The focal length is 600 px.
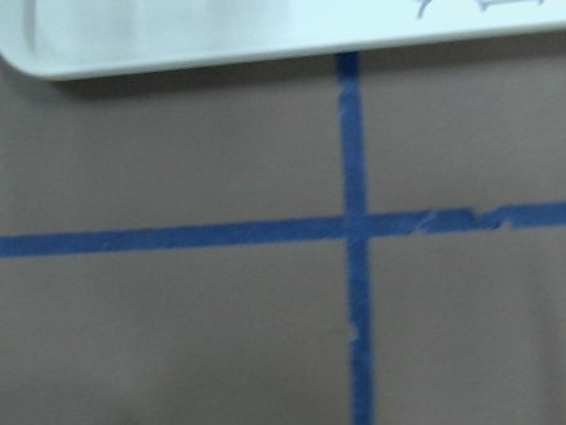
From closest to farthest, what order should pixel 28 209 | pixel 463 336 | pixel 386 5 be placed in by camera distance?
pixel 463 336, pixel 386 5, pixel 28 209

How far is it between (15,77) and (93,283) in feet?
0.36

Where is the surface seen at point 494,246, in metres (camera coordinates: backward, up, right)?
(-0.247, -0.014, 0.088)

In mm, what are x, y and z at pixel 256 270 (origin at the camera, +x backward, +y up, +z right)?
(-264, -25, -11)

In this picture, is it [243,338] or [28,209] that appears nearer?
[243,338]

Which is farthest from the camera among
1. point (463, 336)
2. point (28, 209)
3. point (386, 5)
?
point (28, 209)

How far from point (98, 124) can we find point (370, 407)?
177 mm

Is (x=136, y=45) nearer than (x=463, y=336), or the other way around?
(x=463, y=336)

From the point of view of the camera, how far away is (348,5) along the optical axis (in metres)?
0.27

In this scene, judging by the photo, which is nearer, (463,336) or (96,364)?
(463,336)

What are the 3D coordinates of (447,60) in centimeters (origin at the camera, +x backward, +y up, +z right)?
(-26.1, 6.6, 7.1)

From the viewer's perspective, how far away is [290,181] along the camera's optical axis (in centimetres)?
26.6

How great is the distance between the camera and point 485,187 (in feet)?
0.82

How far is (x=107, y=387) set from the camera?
10.57 inches

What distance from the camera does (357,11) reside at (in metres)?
0.27

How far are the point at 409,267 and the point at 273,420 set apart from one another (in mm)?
86

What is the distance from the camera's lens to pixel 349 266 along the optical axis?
0.26 metres

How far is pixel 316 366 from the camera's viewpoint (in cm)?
25.3

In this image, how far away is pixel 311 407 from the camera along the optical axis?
0.825 ft

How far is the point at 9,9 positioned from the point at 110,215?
11.0 centimetres

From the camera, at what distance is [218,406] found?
25.8 centimetres

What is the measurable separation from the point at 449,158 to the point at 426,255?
0.04 metres

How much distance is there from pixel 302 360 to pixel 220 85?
5.05 inches
